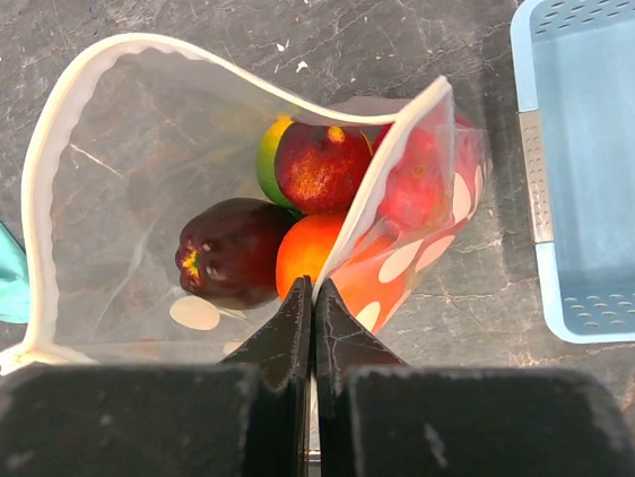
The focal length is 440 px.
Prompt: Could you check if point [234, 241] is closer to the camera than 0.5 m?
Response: Yes.

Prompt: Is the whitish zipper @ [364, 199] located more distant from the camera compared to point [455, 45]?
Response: No.

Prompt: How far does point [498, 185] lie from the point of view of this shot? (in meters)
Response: 0.344 m.

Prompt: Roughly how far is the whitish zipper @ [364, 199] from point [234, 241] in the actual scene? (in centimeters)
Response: 12.0 cm.

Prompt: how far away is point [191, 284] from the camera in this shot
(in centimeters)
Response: 25.0 cm.

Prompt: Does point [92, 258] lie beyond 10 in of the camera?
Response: No.

